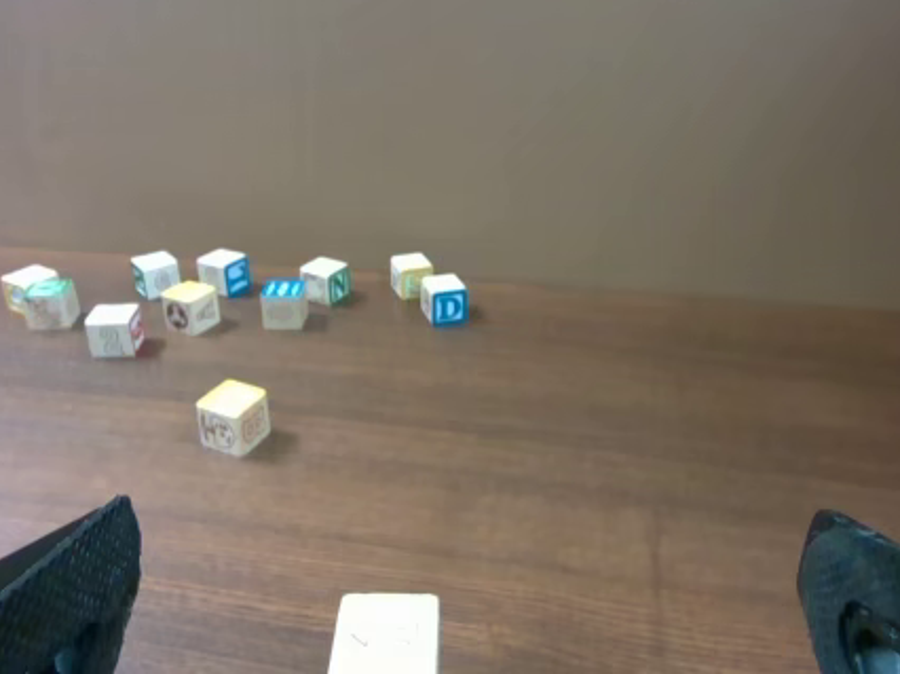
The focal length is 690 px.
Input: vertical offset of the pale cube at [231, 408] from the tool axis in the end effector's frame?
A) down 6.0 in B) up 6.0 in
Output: A
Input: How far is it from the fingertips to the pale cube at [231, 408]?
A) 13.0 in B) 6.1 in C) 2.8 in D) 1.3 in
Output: A
